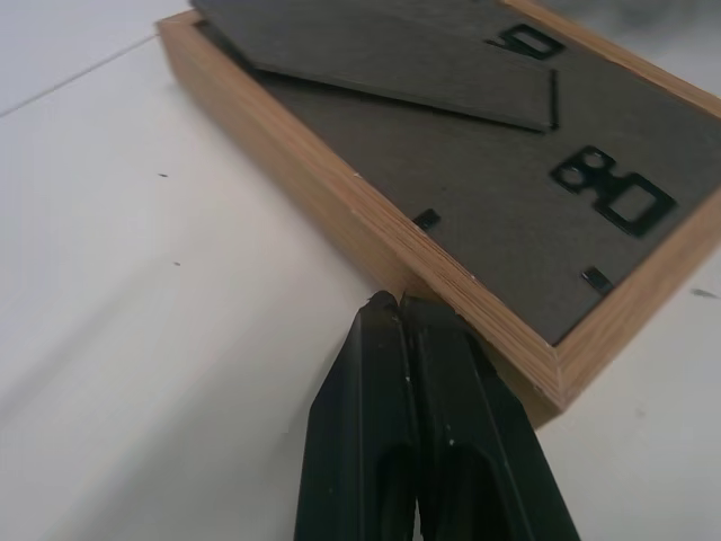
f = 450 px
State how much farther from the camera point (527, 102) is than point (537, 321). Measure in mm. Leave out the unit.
44
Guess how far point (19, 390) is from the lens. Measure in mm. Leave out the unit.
109
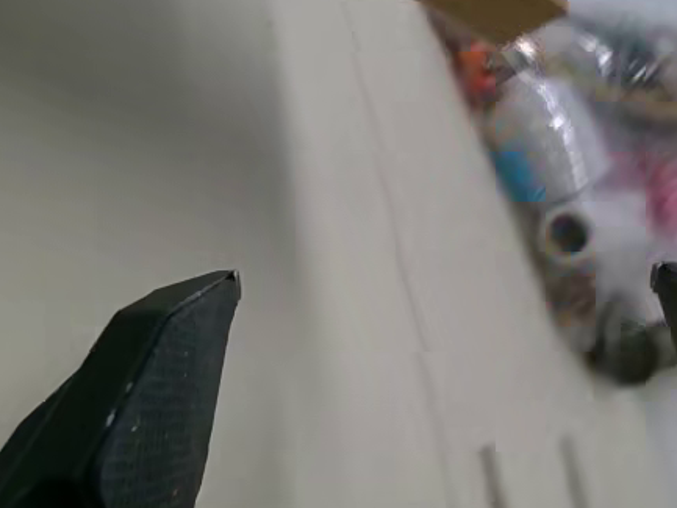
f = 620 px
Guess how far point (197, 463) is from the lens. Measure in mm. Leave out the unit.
85
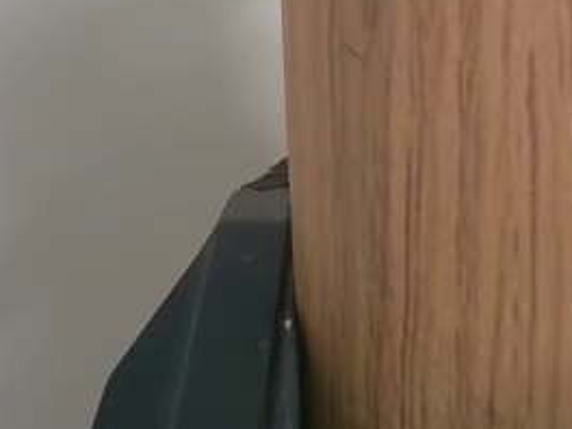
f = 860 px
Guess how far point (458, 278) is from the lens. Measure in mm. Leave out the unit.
63
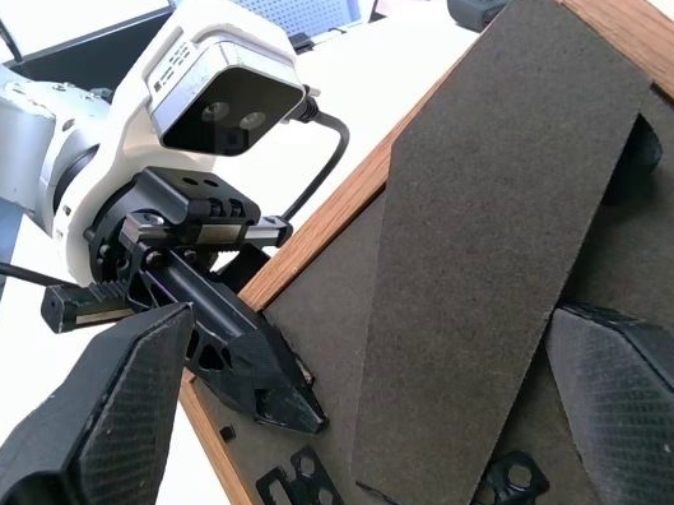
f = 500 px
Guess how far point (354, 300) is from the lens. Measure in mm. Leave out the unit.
132
